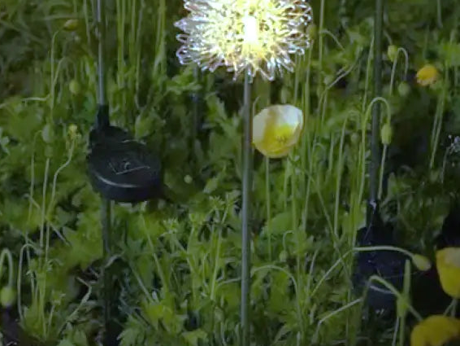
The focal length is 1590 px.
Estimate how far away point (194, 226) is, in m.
1.68
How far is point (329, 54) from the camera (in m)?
1.82
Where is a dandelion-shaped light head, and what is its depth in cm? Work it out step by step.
Pixel: (244, 19)
Edge pixels: (179, 21), (310, 19)
Size in the image = sqrt((310 - 179)^2 + (21 - 19)^2) = 131 px
True size ≈ 12.0 cm
Depth = focal length * true size / size in the image = 1590 * 12.0 / 131 = 145.6 cm
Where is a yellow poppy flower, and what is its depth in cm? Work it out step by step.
Pixel: (277, 129)
Edge pixels: (259, 151), (296, 107)
Size in the image = sqrt((296 - 259)^2 + (151 - 107)^2) = 57 px
True size ≈ 5.9 cm
Depth = focal length * true size / size in the image = 1590 * 5.9 / 57 = 164.6 cm
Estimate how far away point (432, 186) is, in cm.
172.0
